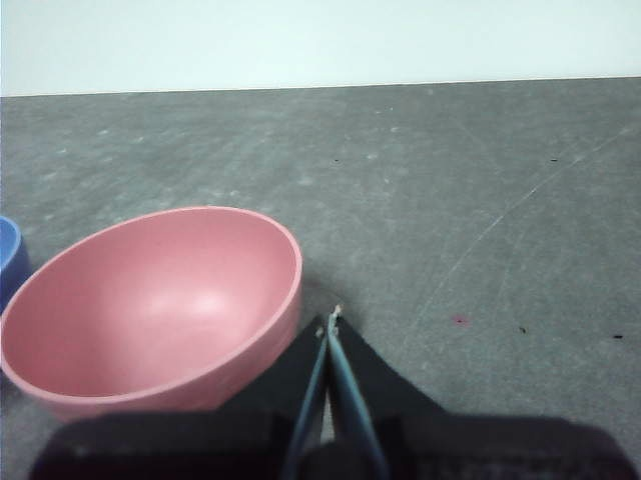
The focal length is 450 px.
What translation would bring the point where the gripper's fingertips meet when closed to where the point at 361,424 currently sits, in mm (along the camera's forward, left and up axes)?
(-51, -6, -8)

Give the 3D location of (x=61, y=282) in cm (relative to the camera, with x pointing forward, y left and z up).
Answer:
(25.9, 15.2, -2.5)

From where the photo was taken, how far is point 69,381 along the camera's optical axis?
23.3cm

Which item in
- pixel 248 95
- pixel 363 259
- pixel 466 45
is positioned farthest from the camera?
pixel 248 95

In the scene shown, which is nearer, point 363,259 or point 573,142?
point 363,259

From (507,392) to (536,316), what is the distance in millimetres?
65

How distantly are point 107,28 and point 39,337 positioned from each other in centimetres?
73.0

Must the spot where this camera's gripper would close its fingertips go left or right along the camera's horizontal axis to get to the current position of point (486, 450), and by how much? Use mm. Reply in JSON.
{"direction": "right", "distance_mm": 19}

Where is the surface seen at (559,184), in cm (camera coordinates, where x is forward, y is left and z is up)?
(42.2, -21.5, 5.0)

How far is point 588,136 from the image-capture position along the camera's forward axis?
1.650 ft

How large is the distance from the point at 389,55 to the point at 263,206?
41.6cm

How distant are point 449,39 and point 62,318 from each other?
65.1cm

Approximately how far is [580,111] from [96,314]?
0.58 meters

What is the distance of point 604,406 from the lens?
0.23 m

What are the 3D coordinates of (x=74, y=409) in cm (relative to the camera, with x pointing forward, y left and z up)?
(17.1, 9.6, -6.5)

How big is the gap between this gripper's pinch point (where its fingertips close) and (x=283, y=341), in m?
0.08

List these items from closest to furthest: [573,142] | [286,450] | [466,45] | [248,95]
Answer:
1. [286,450]
2. [573,142]
3. [466,45]
4. [248,95]

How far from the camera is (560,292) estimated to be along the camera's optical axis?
0.998 feet

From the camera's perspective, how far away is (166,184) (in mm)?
501

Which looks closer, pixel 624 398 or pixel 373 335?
pixel 624 398

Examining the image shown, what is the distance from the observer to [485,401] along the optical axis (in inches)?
9.55

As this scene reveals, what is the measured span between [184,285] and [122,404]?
14.6 centimetres

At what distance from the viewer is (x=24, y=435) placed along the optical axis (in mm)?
252

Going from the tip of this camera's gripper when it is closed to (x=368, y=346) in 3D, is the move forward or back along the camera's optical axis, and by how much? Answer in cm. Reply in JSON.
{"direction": "back", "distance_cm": 2.5}

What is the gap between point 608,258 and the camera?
32.8 centimetres

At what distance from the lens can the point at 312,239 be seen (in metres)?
0.39

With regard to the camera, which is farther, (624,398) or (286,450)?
(624,398)
